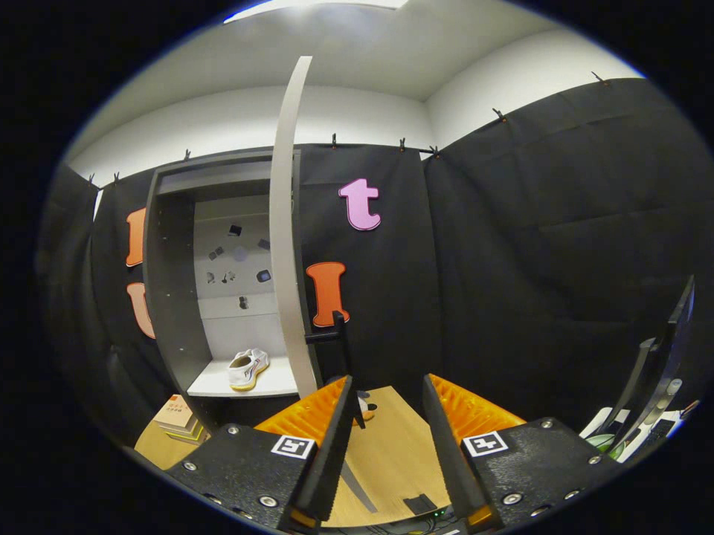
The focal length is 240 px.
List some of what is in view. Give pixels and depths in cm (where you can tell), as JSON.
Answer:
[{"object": "grey shoe cabinet", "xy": [169, 282]}, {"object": "white shoe", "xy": [248, 368], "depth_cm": 53.4}]

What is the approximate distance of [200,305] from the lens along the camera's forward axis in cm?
69.5

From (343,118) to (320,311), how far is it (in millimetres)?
1301

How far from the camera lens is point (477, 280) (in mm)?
1006

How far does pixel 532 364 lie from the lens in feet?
2.269

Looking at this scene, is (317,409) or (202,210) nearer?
(317,409)

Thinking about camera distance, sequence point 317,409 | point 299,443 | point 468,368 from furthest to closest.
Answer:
point 468,368, point 317,409, point 299,443

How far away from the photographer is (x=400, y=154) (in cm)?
123.1

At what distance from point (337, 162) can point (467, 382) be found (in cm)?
146.9

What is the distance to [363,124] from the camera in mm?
1290

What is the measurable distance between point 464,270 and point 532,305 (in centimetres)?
41.1

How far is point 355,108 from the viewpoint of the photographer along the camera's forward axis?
4.227 ft

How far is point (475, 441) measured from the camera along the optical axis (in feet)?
0.191

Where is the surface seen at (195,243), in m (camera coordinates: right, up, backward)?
(-0.561, 0.100, -0.709)

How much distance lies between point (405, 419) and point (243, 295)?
2.488 feet

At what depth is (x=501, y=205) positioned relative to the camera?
2.760 feet

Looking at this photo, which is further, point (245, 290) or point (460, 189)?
point (460, 189)

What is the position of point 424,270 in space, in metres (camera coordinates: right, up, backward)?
(0.339, -0.014, -1.199)
